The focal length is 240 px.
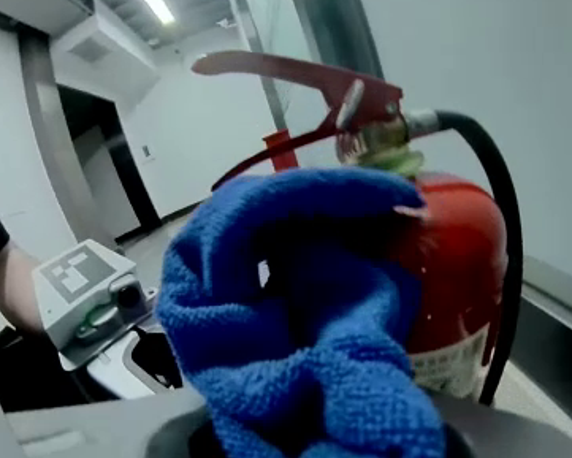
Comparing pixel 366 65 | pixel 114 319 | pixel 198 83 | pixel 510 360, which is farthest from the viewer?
pixel 198 83

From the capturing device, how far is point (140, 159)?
452.9 centimetres

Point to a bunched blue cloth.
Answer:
(300, 343)

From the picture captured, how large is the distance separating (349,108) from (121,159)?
5.82m

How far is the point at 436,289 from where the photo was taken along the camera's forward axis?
0.281ft

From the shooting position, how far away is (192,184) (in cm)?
456.5

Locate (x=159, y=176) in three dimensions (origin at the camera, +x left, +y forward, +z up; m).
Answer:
(2.551, 4.600, 1.074)

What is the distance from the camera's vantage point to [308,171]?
0.09 metres

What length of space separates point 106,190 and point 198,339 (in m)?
5.72

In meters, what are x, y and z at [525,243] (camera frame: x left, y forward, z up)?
(-0.354, 0.254, -0.012)

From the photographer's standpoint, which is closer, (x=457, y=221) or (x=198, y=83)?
(x=457, y=221)

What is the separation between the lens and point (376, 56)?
1.561 feet

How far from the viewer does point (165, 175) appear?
4.57m

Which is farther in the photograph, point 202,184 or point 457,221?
point 202,184

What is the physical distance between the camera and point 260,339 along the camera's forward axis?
7.9 cm

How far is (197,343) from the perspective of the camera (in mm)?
74

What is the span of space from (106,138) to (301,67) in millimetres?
6058

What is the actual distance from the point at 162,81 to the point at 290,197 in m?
5.34
